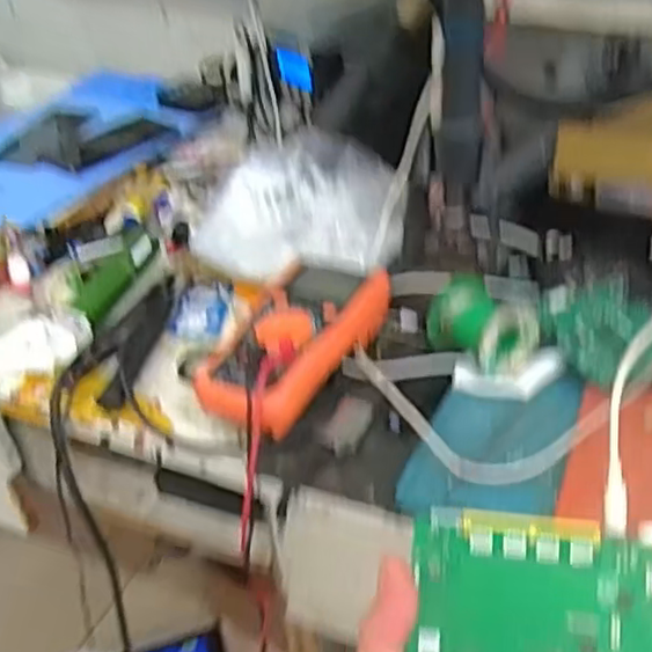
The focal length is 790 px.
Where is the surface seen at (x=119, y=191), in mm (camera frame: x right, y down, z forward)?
(-233, -150, 921)

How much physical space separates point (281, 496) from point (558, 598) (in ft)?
0.932

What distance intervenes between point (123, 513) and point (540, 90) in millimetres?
665

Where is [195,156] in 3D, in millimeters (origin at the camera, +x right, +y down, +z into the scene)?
(-159, -204, 993)

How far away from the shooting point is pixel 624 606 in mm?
304

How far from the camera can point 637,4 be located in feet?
2.095

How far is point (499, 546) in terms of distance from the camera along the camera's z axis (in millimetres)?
317

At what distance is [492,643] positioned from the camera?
0.986 feet

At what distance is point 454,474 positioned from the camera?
1.754 feet

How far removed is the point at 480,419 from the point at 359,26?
1.392ft

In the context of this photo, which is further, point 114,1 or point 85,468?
point 114,1

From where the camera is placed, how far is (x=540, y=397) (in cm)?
62.3

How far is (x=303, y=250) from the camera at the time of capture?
2.433ft

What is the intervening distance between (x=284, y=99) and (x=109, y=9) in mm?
513

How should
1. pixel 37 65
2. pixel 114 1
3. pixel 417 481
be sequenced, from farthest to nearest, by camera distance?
1. pixel 37 65
2. pixel 114 1
3. pixel 417 481

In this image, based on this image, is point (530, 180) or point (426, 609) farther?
point (530, 180)

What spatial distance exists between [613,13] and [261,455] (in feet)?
1.454

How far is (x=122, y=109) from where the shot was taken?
43.01 inches

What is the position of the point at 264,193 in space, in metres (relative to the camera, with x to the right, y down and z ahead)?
(-0.060, -0.129, 0.800)

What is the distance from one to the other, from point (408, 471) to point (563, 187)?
1.361 feet

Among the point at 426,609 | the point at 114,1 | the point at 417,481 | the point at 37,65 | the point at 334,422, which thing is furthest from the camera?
the point at 37,65

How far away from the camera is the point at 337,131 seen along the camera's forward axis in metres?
0.820

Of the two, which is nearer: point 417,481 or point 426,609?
point 426,609
